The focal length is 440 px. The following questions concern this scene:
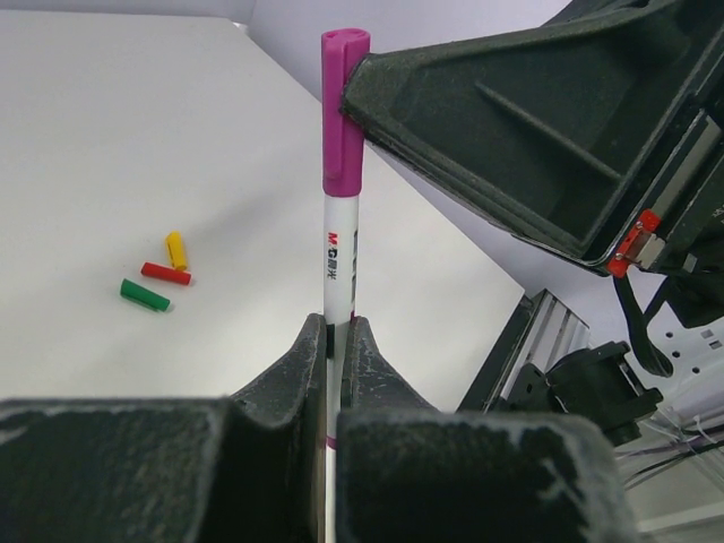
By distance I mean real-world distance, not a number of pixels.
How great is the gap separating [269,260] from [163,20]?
47.7cm

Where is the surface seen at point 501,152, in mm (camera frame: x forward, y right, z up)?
(120, 38, 33)

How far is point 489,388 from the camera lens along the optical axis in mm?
520

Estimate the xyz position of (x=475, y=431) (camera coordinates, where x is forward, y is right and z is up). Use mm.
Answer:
(34, 9, -12)

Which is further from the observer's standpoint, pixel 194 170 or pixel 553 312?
pixel 553 312

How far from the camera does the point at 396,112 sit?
0.111 m

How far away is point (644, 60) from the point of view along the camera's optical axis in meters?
0.119

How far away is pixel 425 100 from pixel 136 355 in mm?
324

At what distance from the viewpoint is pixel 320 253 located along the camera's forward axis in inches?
20.60

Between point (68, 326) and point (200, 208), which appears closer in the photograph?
point (68, 326)

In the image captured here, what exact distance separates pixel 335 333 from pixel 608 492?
11.2 cm

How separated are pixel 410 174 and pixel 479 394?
39.4 cm

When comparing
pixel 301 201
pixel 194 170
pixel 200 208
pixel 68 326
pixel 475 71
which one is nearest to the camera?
pixel 475 71

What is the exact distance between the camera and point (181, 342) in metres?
0.374

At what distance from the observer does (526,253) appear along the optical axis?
0.709 metres

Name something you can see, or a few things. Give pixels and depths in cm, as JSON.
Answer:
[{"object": "magenta cap", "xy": [339, 158], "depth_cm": 11.9}, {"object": "red cap", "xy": [167, 273], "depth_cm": 39.9}, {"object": "held pen", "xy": [337, 255], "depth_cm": 13.1}, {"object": "yellow cap", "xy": [175, 249], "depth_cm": 42.1}, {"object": "green cap", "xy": [145, 295], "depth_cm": 37.5}]

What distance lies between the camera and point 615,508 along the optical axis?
30 mm

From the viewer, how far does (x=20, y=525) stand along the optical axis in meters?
0.029
